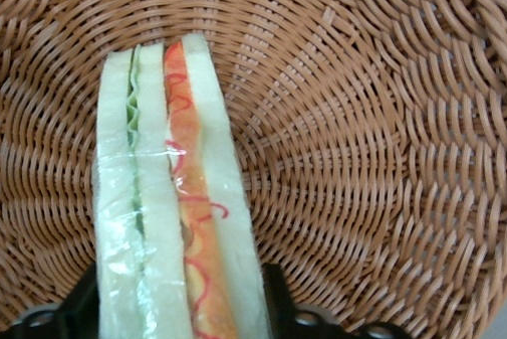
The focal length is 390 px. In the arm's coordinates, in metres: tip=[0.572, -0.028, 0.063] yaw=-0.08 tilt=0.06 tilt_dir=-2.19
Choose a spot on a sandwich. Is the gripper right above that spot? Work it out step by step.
Sandwich: pixel (175, 229)
Spot straight below the gripper: (197, 232)
Gap right in the picture ~ 0.000 m
Gap up in the picture ~ 0.037 m
Picture right, in the arm's axes = (cos(yaw), sin(yaw)) = (cos(-0.08), sin(-0.08)) = (0.997, -0.080)
Picture up, in the arm's axes = (-sin(yaw), cos(yaw)) = (0.080, 0.997)
Move = gap right * picture right + gap up * picture up = 0.000 * (0.997, -0.080) + 0.037 * (0.080, 0.997) = (0.003, 0.037) m
New position = tip + move = (0.572, -0.028) + (0.003, 0.037) = (0.575, 0.009) m
Distance to move = sqrt(0.003**2 + 0.037**2) = 0.037 m
Lined up (within 0.02 m)? 0.037 >= 0.02, so no
